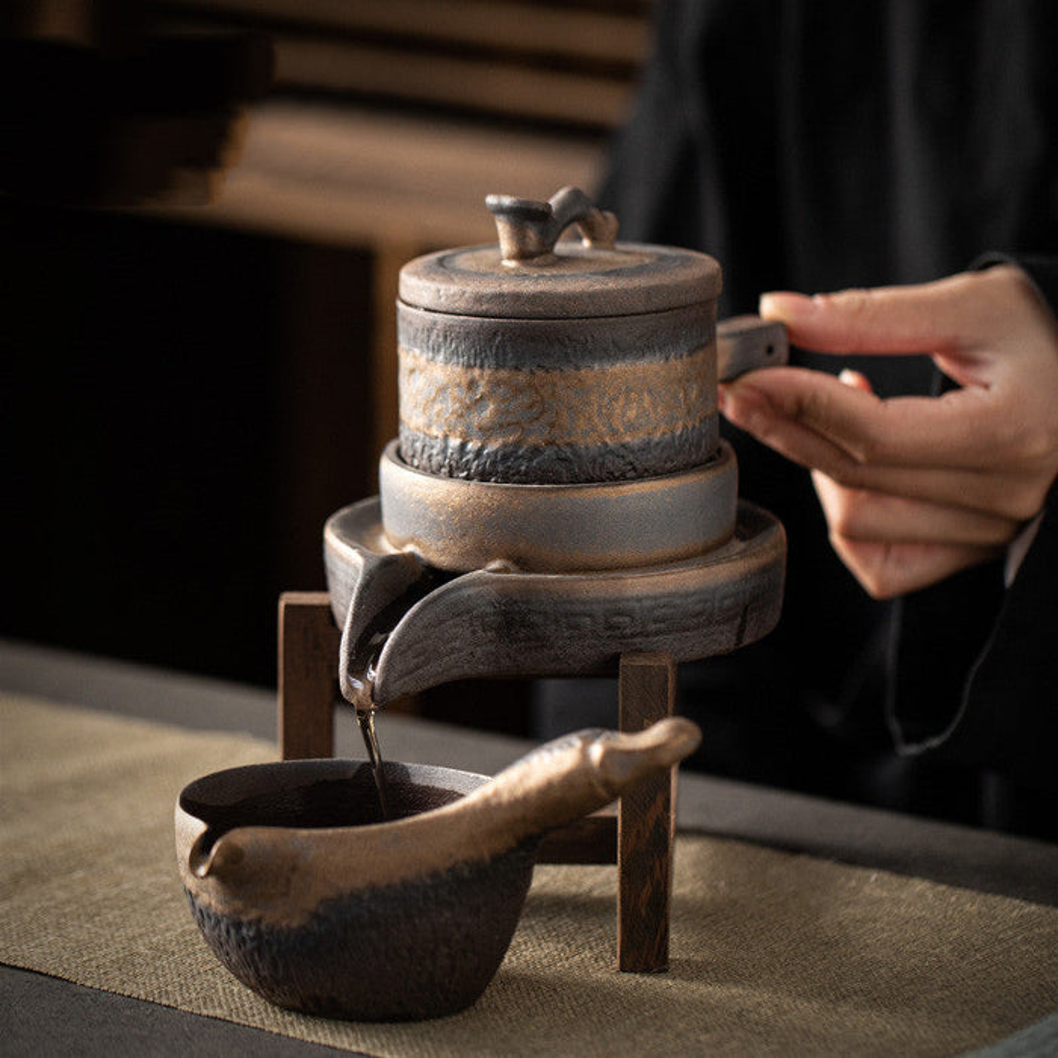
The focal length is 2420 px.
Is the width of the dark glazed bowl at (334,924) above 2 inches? Yes
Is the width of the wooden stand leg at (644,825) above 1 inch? No
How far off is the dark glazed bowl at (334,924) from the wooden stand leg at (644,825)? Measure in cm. 9.5 centimeters
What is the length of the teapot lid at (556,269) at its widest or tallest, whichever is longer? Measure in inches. 3.3 inches
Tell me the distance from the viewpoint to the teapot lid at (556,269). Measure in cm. 63.4 centimeters
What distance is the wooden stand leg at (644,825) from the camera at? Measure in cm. 63.7 centimeters
